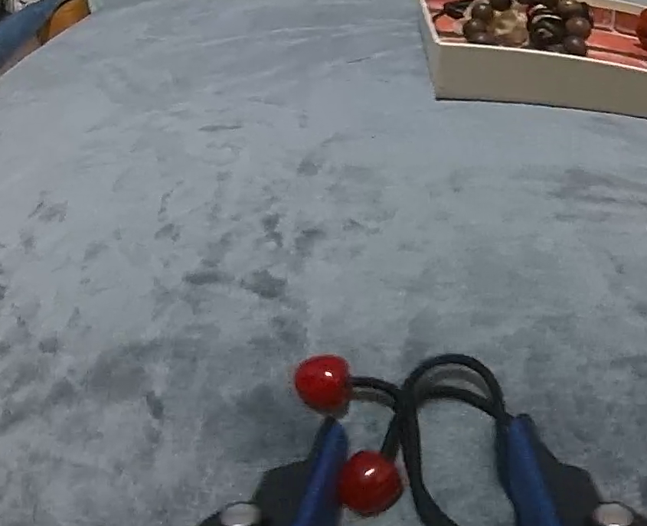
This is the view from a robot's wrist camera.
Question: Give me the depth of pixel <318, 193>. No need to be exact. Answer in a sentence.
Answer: Looking through the camera, pixel <318, 193> is about 8 inches away.

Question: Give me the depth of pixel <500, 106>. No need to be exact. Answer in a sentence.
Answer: Looking through the camera, pixel <500, 106> is about 10 inches away.

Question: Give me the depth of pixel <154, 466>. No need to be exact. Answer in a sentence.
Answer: Looking through the camera, pixel <154, 466> is about 5 inches away.

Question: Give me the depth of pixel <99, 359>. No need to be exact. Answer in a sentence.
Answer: Looking through the camera, pixel <99, 359> is about 6 inches away.

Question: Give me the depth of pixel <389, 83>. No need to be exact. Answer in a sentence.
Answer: Looking through the camera, pixel <389, 83> is about 11 inches away.

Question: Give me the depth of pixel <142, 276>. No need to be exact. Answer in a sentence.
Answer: Looking through the camera, pixel <142, 276> is about 7 inches away.

